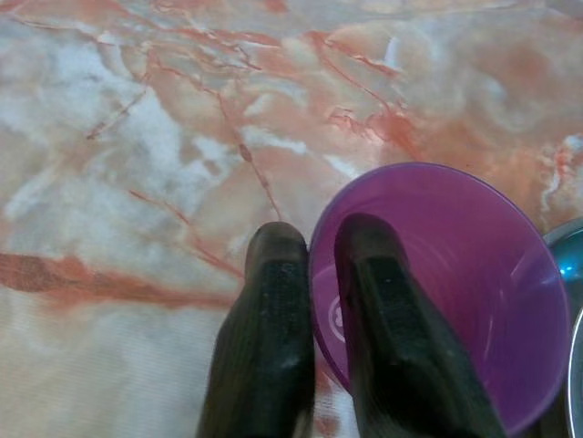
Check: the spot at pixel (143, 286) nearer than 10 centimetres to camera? No
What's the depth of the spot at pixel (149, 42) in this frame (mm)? 231 millimetres
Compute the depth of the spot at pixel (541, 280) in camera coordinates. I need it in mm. 110 millimetres
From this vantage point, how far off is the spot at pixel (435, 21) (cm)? 27.8 centimetres
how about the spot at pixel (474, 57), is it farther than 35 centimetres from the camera No
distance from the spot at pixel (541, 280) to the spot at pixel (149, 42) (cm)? 24.3 centimetres
